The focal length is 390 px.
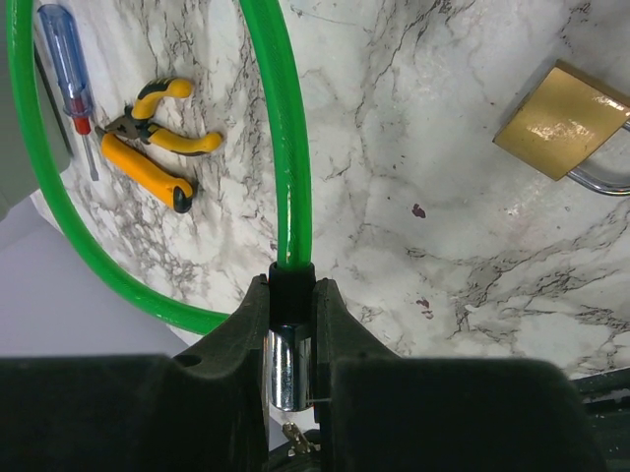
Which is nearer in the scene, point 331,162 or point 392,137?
point 392,137

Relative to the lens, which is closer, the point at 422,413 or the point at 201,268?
the point at 422,413

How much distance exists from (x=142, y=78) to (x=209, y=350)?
278 mm

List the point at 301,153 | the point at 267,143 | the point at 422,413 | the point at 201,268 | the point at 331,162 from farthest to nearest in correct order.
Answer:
the point at 201,268
the point at 267,143
the point at 331,162
the point at 301,153
the point at 422,413

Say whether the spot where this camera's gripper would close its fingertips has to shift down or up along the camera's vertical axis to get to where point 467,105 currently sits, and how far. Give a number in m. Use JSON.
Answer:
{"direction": "up", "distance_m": 0.078}

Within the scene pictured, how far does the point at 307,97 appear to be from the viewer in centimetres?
21.5

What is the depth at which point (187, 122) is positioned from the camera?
0.964 ft

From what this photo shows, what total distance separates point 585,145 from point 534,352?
149mm

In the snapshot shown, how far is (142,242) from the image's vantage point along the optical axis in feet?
1.743

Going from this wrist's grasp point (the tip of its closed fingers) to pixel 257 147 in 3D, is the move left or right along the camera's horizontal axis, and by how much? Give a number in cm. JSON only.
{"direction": "left", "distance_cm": 3.6}

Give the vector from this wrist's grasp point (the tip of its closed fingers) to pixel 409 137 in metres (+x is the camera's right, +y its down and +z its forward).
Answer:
(0.052, -0.071, 0.045)

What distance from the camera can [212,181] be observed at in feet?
1.075

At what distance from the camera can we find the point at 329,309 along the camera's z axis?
0.108m

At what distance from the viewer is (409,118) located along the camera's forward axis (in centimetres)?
18.7

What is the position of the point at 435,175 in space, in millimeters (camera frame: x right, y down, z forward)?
(61, -33, 199)

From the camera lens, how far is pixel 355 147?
0.218 m

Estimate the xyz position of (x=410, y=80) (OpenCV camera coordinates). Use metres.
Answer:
(0.042, -0.072, 0.175)

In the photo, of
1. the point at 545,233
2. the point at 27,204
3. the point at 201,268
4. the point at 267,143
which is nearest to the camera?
the point at 545,233

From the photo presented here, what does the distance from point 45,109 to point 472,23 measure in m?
0.432

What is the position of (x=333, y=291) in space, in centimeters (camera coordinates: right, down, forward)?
(0.5, 1.8, 12.8)

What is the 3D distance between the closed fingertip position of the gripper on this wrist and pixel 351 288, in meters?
0.164

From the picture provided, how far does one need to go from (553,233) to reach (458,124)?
0.070m

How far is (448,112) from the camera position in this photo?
17.5 centimetres

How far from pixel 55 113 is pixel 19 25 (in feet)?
0.949

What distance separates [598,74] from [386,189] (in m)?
0.111

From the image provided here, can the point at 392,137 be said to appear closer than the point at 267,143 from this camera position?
Yes

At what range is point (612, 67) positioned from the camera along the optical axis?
13.2cm
